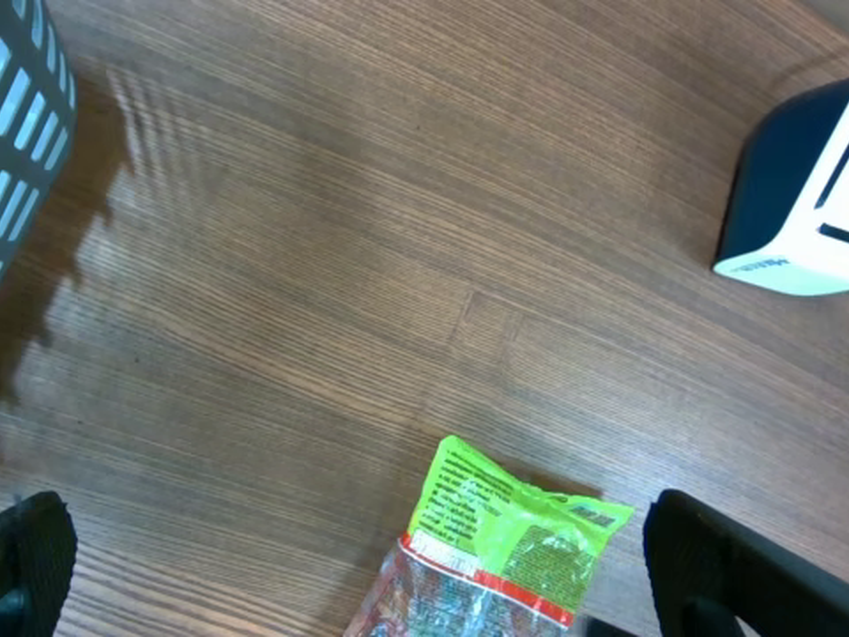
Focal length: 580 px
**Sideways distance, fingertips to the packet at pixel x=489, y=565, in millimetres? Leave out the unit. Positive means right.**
+75

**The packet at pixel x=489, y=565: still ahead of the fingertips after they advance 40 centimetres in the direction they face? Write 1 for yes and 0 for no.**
0

